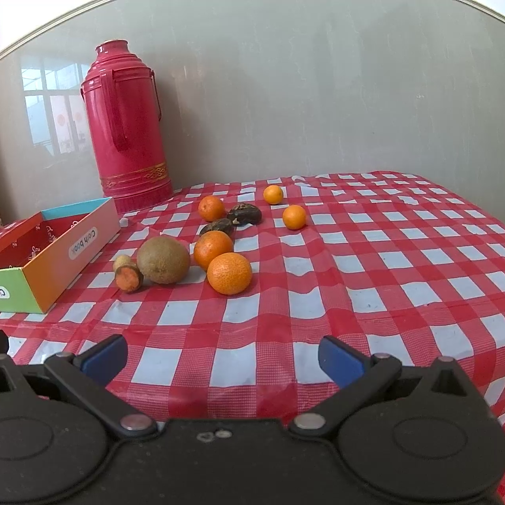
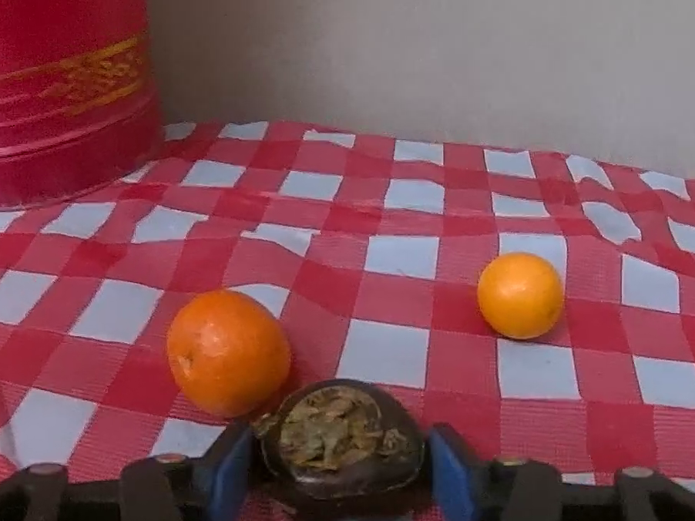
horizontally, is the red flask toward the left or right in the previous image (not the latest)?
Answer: left
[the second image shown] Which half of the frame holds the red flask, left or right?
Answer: left
